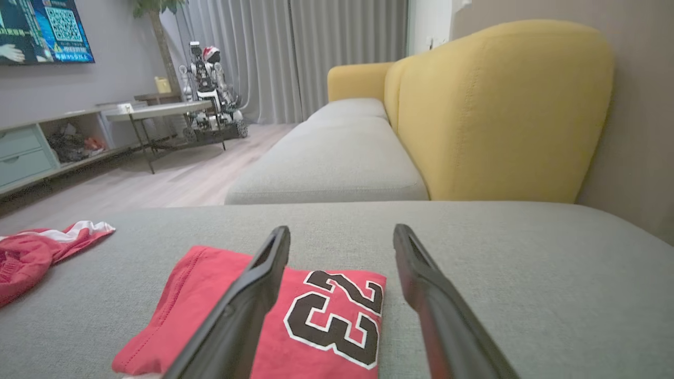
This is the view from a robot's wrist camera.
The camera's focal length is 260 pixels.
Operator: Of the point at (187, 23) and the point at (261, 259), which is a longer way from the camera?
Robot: the point at (187, 23)
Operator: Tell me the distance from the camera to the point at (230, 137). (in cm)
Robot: 292.2cm
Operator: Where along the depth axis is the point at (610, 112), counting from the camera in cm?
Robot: 48.5cm
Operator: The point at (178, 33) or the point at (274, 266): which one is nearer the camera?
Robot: the point at (274, 266)
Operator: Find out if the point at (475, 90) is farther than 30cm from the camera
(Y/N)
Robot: Y
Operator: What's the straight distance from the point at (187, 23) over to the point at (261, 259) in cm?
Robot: 459.9cm
